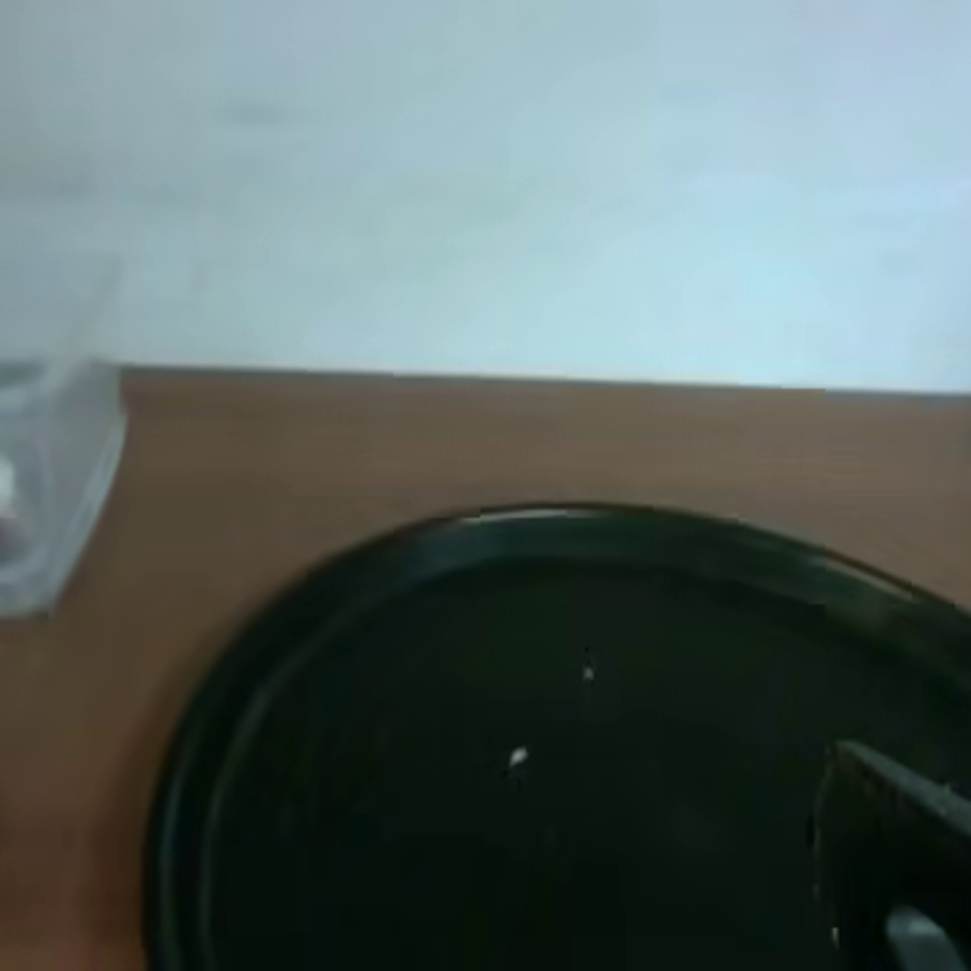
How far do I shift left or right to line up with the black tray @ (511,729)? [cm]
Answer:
4.3 centimetres right
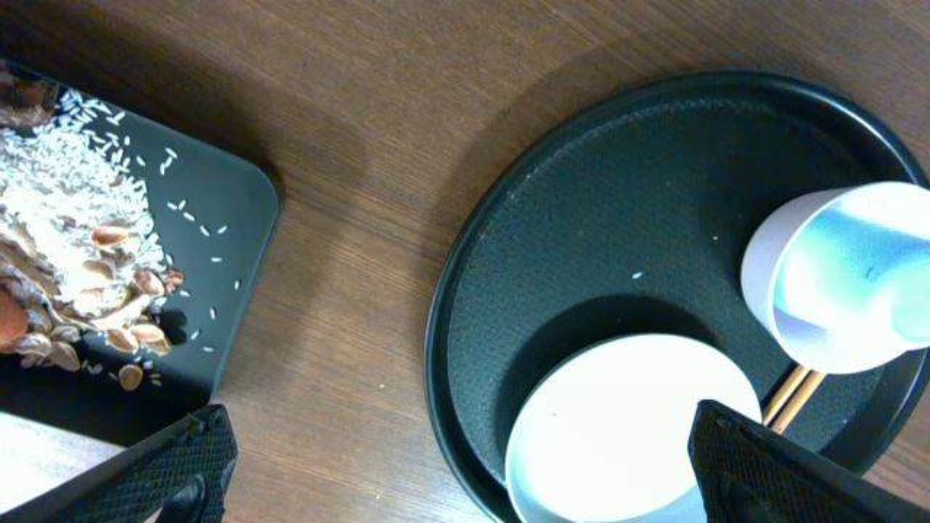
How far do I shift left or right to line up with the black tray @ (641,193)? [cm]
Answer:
11.3 centimetres right
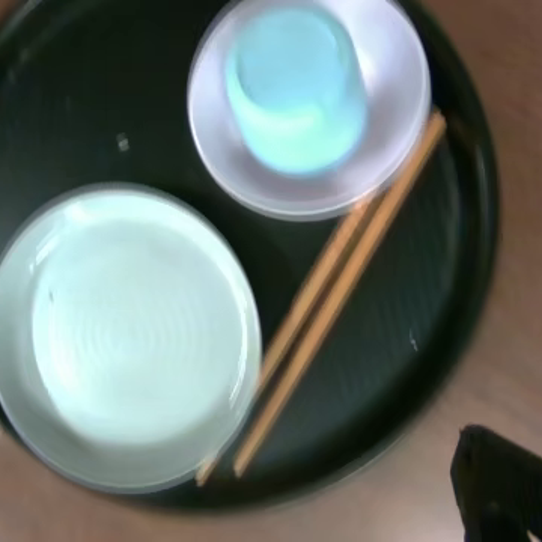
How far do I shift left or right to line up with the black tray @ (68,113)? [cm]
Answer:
10.2 centimetres left
